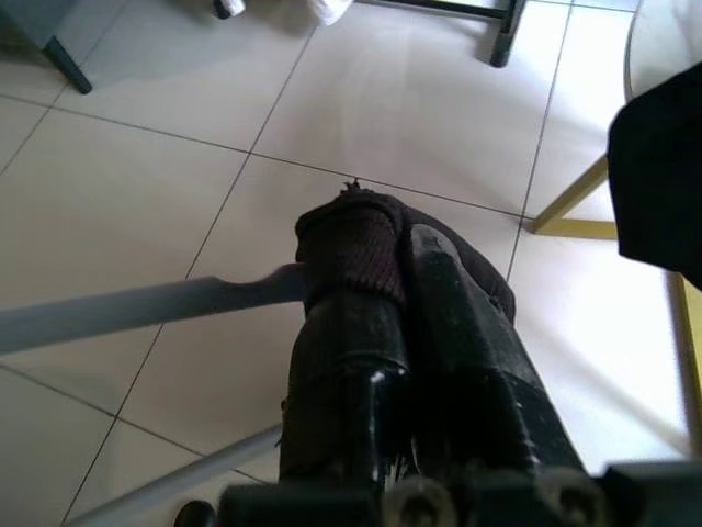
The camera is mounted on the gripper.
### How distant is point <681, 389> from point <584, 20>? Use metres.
0.772 m

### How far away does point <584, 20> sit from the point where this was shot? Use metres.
0.928 m

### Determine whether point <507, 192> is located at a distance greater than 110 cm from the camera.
no

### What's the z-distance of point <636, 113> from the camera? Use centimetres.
29.1 cm

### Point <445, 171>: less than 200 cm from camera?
yes

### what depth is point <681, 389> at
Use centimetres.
63.0 cm

